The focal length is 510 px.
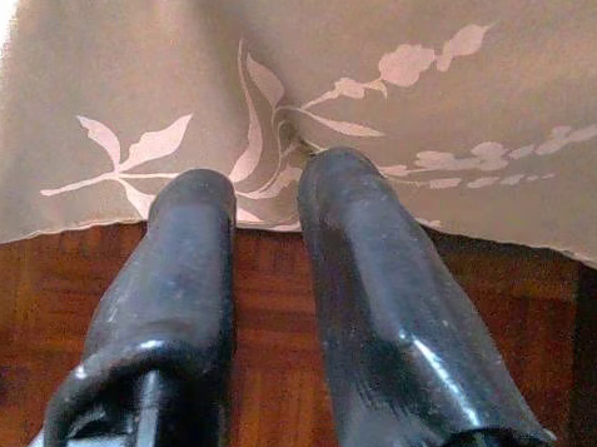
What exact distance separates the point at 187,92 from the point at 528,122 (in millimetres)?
157

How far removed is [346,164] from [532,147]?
0.206 meters

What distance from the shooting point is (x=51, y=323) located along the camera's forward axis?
0.648 meters

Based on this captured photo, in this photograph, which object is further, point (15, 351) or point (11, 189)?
point (15, 351)

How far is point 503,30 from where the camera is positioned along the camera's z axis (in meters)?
0.188

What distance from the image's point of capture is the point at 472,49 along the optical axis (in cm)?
19.7

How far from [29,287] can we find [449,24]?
2.121ft

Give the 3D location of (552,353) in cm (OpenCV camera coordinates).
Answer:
(37.7, 19.4, 75.6)

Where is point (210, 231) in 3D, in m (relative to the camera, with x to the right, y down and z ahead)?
(-0.012, 0.001, 0.068)

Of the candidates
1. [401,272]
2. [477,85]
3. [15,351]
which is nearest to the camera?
[401,272]

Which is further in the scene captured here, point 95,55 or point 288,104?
point 288,104

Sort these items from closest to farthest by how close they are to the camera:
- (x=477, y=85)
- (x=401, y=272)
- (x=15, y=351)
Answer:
1. (x=401, y=272)
2. (x=477, y=85)
3. (x=15, y=351)

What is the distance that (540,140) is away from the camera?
25.3cm

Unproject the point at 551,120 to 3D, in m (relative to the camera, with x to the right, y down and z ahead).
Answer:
(0.116, -0.047, 0.236)

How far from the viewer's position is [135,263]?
0.211 feet

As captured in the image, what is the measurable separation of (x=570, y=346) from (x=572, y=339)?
0.033 ft

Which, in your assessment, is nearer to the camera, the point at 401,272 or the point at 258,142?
the point at 401,272

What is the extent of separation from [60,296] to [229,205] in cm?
65.9

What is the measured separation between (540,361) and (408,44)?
700mm

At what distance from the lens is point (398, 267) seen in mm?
63

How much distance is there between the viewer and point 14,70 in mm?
159

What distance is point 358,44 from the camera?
192mm

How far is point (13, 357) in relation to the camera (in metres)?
0.640
